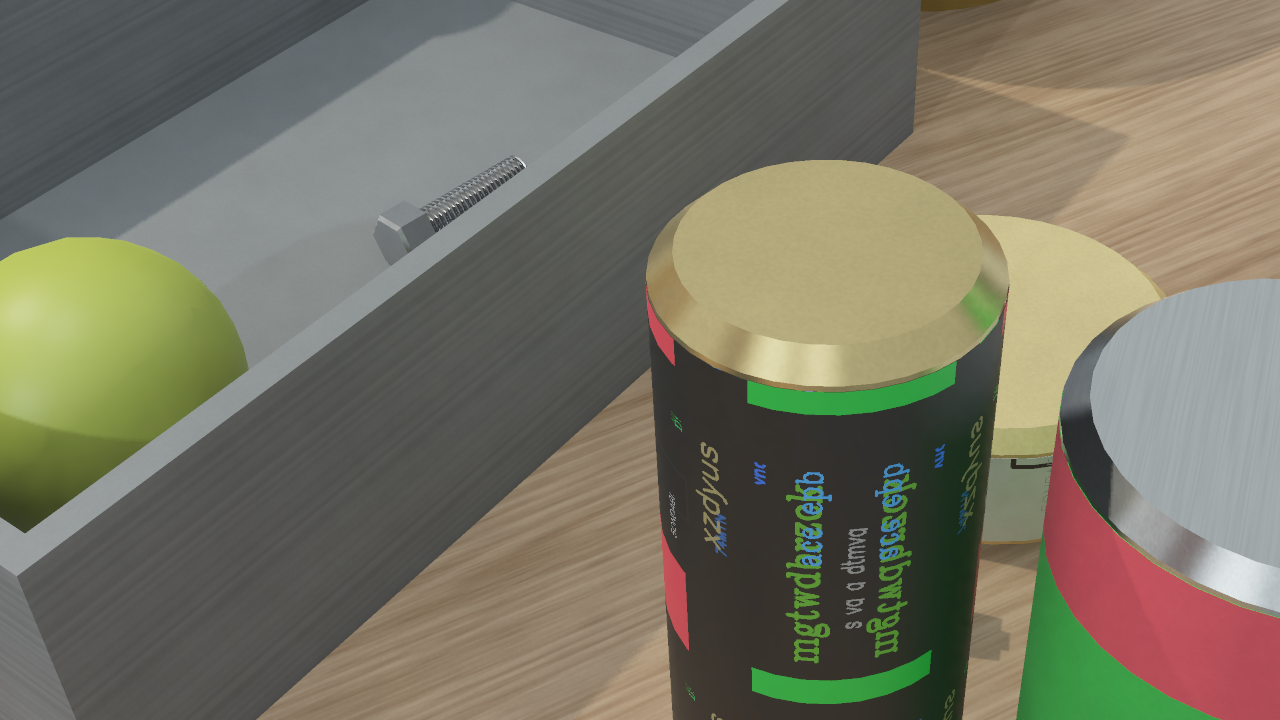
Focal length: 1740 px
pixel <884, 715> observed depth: 283mm.
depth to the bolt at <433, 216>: 471mm.
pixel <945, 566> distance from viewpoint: 268mm.
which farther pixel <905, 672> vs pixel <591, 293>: Pixel <591, 293>.
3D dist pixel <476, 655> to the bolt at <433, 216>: 144mm.
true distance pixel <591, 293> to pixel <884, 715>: 151mm.
